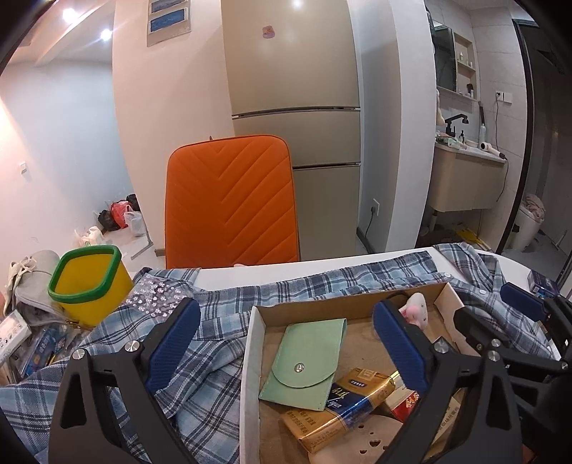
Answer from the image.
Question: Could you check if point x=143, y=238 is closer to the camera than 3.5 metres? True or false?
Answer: True

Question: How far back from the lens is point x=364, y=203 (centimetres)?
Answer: The depth of point x=364, y=203 is 147.0 centimetres.

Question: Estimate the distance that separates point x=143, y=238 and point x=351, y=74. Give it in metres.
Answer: Measured point to point, point x=143, y=238 and point x=351, y=74 are 2.205 metres apart.

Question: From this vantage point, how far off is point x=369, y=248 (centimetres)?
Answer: In camera coordinates, point x=369, y=248 has a depth of 146.3 centimetres.

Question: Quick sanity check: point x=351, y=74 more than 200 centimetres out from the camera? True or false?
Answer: False

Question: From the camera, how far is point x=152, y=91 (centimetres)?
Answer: In camera coordinates, point x=152, y=91 has a depth of 97.9 centimetres.

